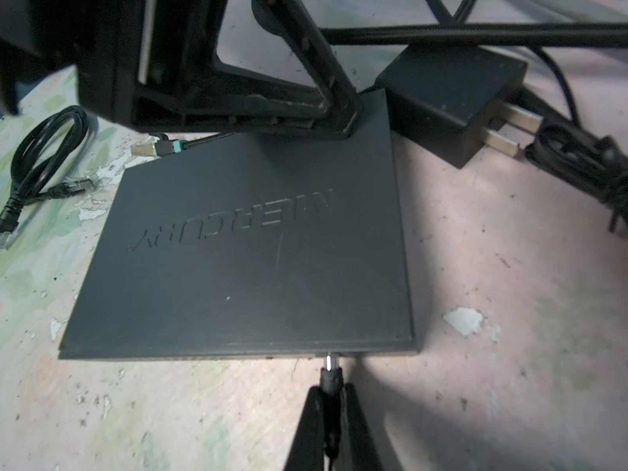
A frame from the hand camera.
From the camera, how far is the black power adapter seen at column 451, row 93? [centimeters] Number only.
10.6
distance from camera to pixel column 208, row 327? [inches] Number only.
4.2
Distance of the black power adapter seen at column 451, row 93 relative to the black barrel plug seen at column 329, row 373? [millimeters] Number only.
111
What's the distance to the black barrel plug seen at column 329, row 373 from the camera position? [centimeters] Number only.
8.9
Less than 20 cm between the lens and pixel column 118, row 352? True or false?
true
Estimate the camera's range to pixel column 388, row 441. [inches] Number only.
3.4
